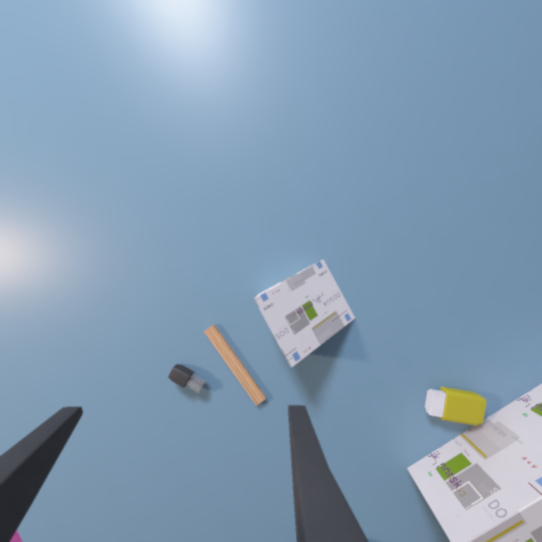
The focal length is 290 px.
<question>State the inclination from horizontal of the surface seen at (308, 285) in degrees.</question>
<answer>32°</answer>
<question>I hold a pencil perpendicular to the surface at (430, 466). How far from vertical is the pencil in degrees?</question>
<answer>90°</answer>
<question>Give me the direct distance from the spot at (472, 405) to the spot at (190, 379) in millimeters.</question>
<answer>267 millimeters</answer>
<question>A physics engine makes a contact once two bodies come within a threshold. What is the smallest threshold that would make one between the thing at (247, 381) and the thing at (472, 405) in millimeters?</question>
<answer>155 millimeters</answer>
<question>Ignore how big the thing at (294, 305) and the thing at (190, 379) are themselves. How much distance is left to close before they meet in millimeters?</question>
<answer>88 millimeters</answer>
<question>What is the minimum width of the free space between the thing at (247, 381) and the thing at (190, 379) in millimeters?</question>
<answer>28 millimeters</answer>
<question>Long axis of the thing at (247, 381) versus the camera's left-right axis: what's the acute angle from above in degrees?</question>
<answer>54°</answer>
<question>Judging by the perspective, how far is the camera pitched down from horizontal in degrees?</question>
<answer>87°</answer>
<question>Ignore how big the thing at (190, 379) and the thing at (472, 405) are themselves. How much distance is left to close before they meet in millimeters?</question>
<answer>216 millimeters</answer>
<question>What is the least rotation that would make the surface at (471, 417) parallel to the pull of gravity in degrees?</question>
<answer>89°</answer>
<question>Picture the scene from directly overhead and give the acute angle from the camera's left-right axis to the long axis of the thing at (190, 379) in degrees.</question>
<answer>28°</answer>
